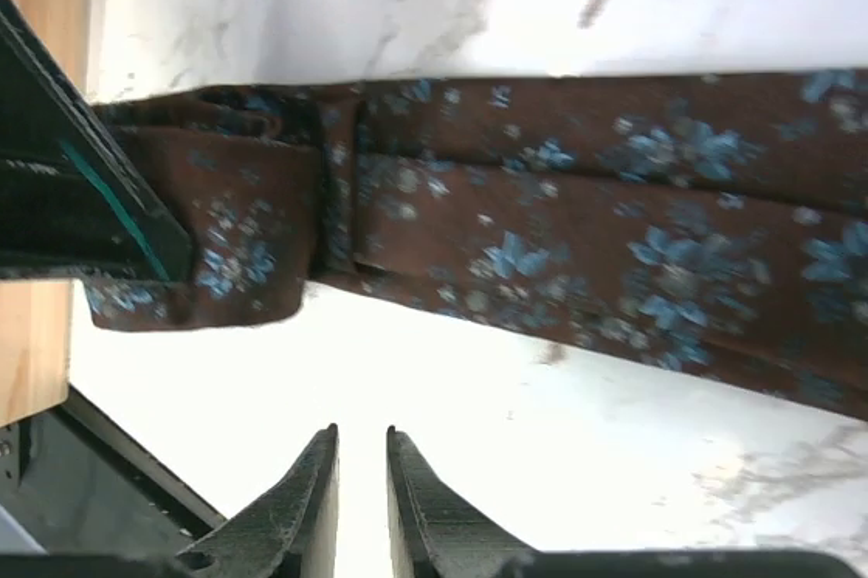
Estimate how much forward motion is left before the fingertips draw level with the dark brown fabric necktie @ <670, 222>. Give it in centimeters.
3
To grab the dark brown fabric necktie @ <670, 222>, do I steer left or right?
right
